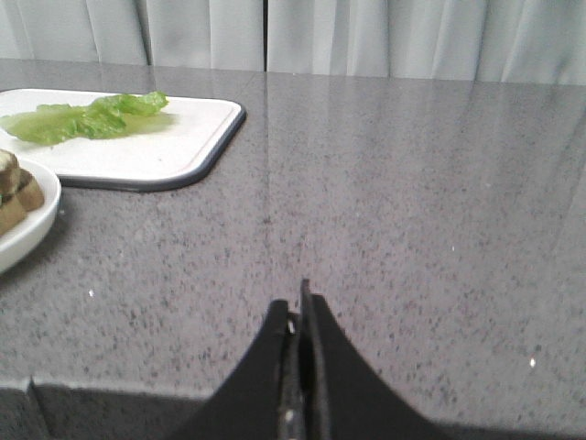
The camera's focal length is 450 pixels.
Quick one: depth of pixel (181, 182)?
Roughly 36.0 cm.
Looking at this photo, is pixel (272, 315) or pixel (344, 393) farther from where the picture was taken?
Pixel (272, 315).
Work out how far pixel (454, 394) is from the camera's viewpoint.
Roughly 19.5 cm.
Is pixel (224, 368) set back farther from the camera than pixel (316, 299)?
Yep.
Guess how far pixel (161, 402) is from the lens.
Roughly 19.2 cm.
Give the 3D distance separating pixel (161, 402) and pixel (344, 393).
Roughly 14.5 cm.
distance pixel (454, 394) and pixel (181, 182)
Roughly 24.9 cm.
